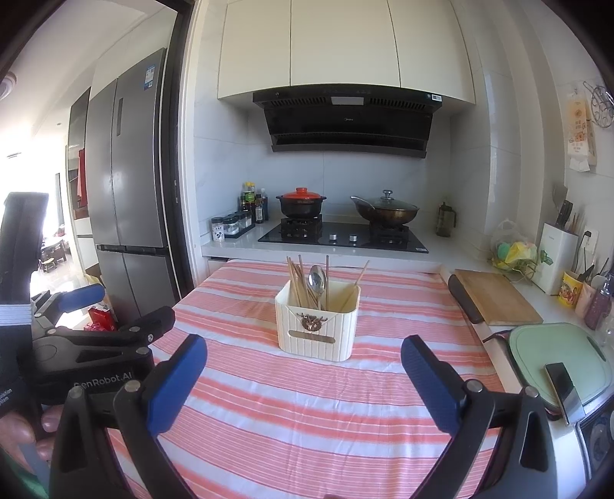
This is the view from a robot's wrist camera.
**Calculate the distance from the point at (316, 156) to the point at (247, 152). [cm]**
43.1 centimeters.

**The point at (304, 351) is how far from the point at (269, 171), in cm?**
119.3 centimeters.

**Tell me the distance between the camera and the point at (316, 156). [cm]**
128.1 centimeters.

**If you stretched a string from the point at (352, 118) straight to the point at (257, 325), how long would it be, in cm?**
106.2 centimeters.

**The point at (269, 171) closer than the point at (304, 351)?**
No.

